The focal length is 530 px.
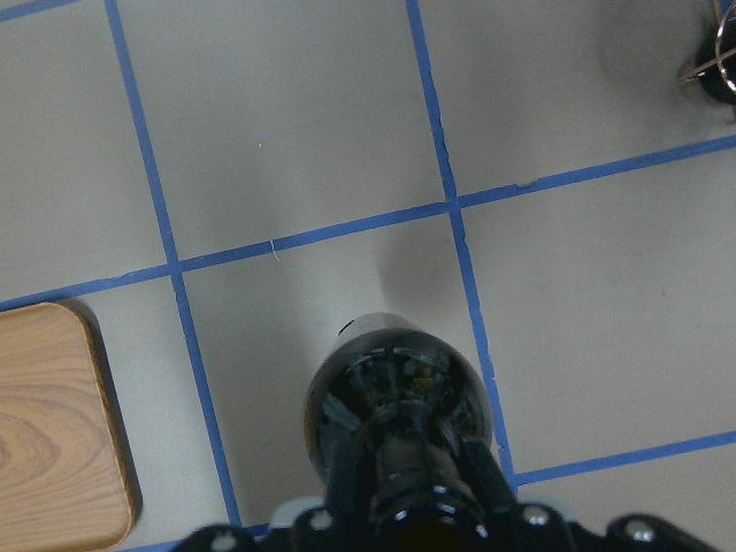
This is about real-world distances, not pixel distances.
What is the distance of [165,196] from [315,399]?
315 millimetres

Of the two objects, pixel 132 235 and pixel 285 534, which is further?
pixel 132 235

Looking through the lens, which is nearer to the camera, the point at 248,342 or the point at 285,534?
the point at 285,534

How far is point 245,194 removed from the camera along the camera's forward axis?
0.445 metres

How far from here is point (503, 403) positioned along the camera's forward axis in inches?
17.61

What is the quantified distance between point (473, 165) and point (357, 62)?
12.6 cm

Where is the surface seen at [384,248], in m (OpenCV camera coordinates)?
(0.008, -0.020, 0.443)

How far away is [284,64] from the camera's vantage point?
0.436m

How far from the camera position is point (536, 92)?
16.85 inches

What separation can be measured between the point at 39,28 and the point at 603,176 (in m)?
0.484

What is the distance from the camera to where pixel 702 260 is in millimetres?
431

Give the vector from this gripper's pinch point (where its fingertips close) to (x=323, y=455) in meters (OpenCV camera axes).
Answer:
(-0.029, 0.005, 0.029)

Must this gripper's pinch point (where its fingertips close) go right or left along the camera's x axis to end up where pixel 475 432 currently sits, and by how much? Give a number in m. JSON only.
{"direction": "right", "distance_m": 0.025}

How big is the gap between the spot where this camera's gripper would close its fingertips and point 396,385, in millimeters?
30

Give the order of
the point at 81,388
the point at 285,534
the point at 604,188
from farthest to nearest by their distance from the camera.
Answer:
the point at 81,388
the point at 604,188
the point at 285,534

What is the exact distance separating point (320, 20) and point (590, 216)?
272mm

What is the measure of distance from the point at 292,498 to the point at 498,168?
1.088 ft

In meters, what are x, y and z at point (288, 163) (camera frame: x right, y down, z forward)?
(-0.072, -0.090, 0.442)

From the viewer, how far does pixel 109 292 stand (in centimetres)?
45.7

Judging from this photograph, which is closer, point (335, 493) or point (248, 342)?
point (335, 493)

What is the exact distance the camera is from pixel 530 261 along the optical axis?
438mm

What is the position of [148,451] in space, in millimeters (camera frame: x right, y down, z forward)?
(-198, 157, 465)

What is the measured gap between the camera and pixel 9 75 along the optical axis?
447mm

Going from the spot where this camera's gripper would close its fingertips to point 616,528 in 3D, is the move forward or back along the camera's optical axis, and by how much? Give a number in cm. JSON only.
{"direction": "back", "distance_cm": 5.6}

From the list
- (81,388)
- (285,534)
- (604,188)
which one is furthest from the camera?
(81,388)

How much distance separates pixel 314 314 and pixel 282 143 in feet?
0.477

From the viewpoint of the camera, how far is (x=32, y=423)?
0.466 m
